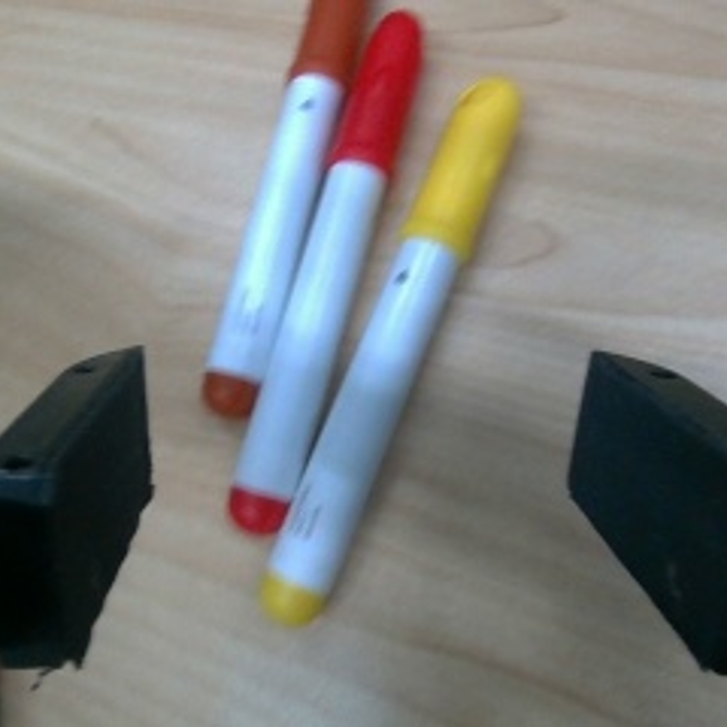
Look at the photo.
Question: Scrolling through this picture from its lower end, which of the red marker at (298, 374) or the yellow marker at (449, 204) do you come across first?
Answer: The red marker

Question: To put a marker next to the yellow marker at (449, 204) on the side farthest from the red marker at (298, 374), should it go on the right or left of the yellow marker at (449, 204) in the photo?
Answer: Right

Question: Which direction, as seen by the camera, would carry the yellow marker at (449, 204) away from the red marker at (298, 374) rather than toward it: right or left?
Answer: Right

